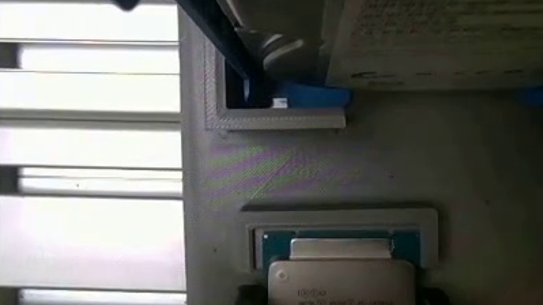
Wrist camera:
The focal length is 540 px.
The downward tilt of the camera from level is 83°.
